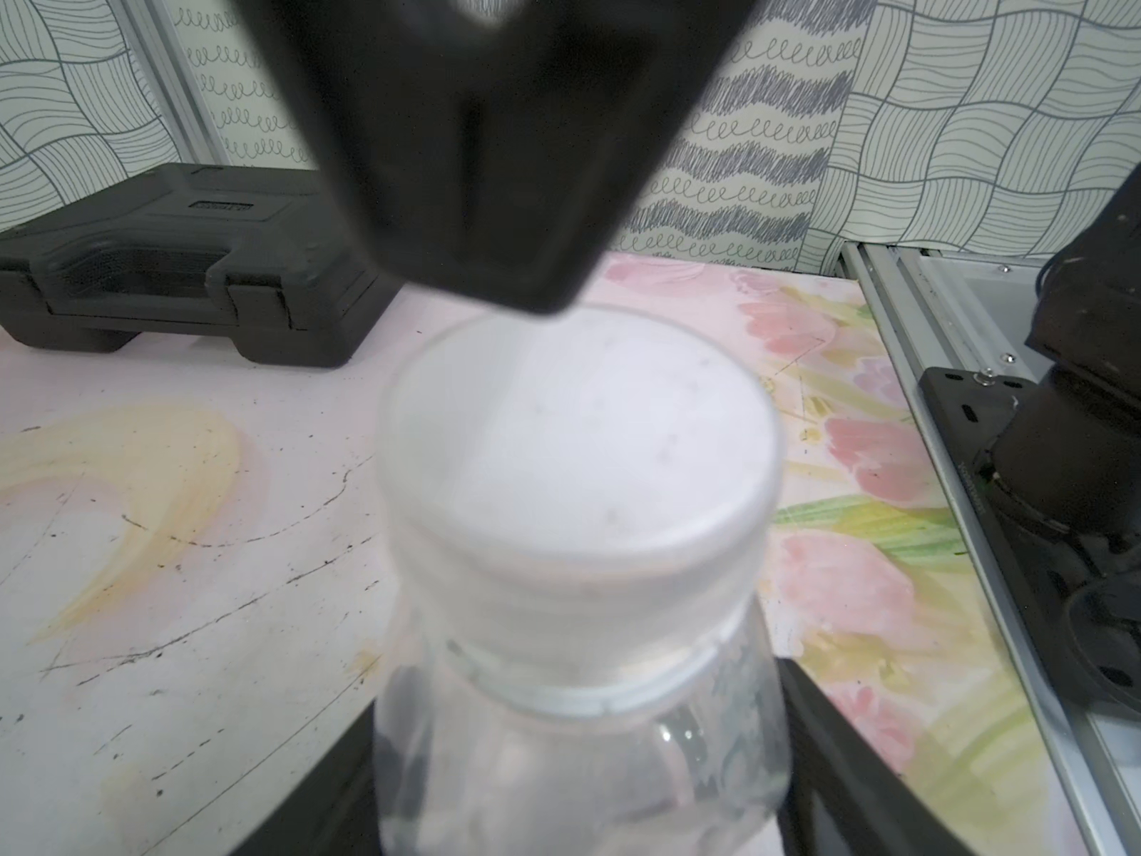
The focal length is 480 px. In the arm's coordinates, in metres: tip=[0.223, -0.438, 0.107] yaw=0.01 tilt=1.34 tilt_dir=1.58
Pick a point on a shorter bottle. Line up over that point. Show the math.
Shorter bottle: at (616, 557)
Where the gripper would land: (603, 824)
Error right in the image ≈ 0.003 m
Error up in the image ≈ -0.016 m (measured in the arm's xy plane; from this camera angle, the point appears above the landing spot)
Image right, in the arm's axes = (cos(yaw), sin(yaw)) = (cos(0.01), sin(0.01)) = (1.000, 0.010)
Image up, in the arm's axes = (-sin(yaw), cos(yaw)) = (-0.010, 1.000)
Move = error right × image right + error up × image up = 0.003 × (1.000, 0.010) + (-0.016) × (-0.010, 1.000) = (0.003, -0.016) m
Target = tip + move = (0.223, -0.438) + (0.003, -0.016) = (0.226, -0.454) m
Distance to move = √(0.003² + (-0.016)²) = 0.016 m
Lined up to begin with (within 0.02 m)? 0.016 < 0.02, so yes
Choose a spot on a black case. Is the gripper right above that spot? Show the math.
Black case: at (207, 251)
Where the gripper would land: (603, 824)
Error right in the image ≈ -0.254 m
Error up in the image ≈ 0.268 m
Image right, in the arm's axes = (cos(yaw), sin(yaw)) = (cos(0.01), sin(0.01)) = (1.000, 0.010)
Image up, in the arm's axes = (-sin(yaw), cos(yaw)) = (-0.010, 1.000)
Move = error right × image right + error up × image up = -0.254 × (1.000, 0.010) + 0.268 × (-0.010, 1.000) = (-0.257, 0.265) m
Target = tip + move = (0.223, -0.438) + (-0.257, 0.265) = (-0.034, -0.173) m
Distance to move = √((-0.257)² + 0.265²) = 0.369 m
Lined up (within 0.02 m)? 0.369 ≥ 0.02, so no
